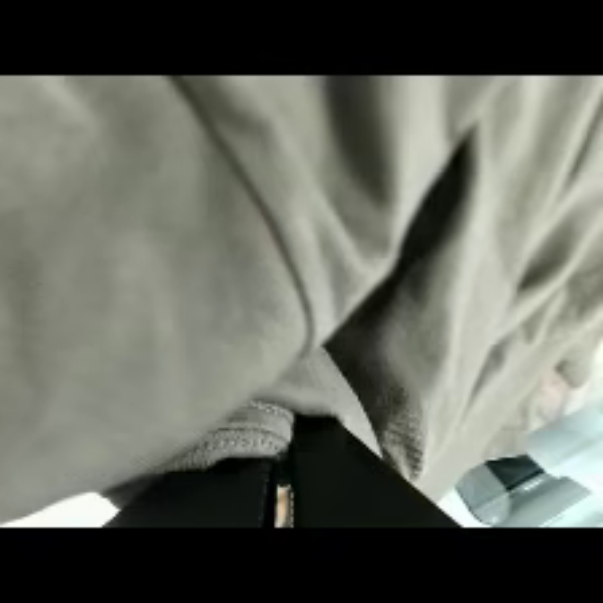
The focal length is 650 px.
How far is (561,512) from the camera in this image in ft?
1.552

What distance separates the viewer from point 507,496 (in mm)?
438
